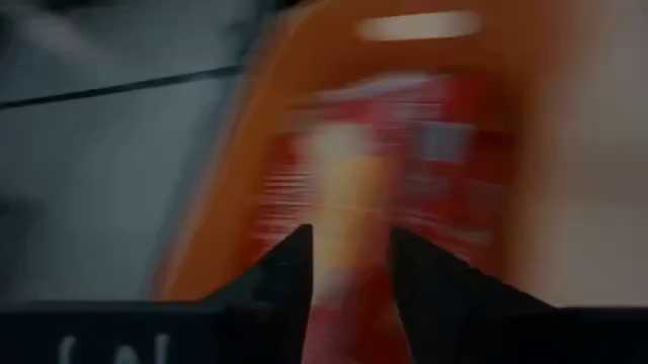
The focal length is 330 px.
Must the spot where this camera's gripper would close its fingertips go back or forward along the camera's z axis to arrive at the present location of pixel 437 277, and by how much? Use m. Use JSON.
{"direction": "back", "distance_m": 0.040}

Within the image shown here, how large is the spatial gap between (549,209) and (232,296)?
230 mm

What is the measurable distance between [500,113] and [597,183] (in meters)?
0.078

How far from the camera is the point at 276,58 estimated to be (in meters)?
0.229

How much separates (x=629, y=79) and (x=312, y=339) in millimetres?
282

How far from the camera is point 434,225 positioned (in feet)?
0.579

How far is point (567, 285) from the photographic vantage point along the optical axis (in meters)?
0.196

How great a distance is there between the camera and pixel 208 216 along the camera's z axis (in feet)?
0.629

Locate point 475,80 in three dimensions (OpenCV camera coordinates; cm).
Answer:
(10.1, -7.1, 22.0)

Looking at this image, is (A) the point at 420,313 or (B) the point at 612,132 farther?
(B) the point at 612,132

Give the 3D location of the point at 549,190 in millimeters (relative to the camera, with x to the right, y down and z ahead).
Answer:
(154, 4, 224)

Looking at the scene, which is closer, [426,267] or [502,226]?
[426,267]

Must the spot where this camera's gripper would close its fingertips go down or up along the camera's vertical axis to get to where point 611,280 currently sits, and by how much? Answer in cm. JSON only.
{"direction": "down", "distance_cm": 3.7}

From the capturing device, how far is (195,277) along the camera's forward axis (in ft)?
0.604

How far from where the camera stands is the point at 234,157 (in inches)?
8.11

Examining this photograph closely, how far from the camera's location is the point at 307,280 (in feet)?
0.281

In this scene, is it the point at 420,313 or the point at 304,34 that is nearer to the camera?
the point at 420,313

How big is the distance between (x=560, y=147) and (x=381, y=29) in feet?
0.506

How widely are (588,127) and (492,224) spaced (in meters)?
0.118

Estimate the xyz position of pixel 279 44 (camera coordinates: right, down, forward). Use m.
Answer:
(-0.033, -0.099, 0.231)

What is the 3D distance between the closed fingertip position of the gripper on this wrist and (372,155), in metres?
0.093

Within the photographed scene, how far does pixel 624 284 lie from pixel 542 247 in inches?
1.70

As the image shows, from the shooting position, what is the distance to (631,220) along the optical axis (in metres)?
0.199

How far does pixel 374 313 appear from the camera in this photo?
16.3cm

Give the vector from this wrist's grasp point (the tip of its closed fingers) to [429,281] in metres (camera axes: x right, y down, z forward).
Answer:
(0.013, 0.002, -0.037)
